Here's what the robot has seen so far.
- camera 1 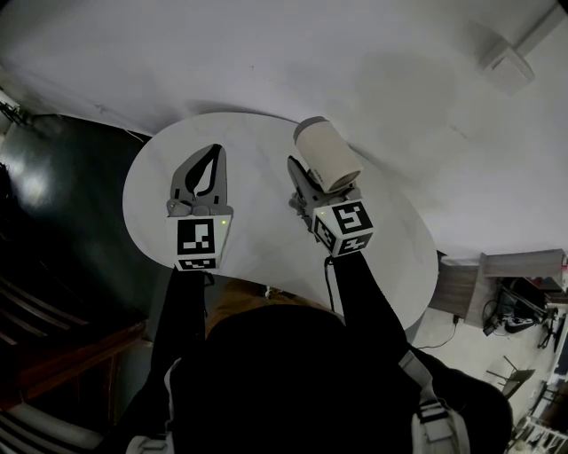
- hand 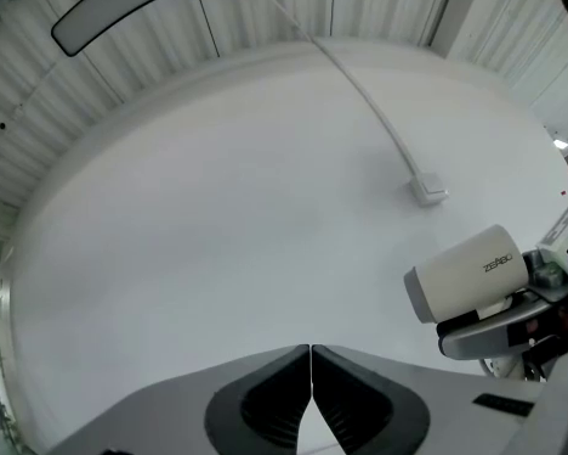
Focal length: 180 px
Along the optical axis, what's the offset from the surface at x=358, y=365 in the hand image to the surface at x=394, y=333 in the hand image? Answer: 24.7 cm.
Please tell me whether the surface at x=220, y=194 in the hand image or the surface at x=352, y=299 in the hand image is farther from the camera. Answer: The surface at x=220, y=194 in the hand image.
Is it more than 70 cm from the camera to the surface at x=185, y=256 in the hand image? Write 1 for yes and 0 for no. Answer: 0
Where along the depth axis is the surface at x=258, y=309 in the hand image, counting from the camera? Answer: 38.4 cm.
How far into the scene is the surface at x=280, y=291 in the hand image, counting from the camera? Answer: 38.9 cm.
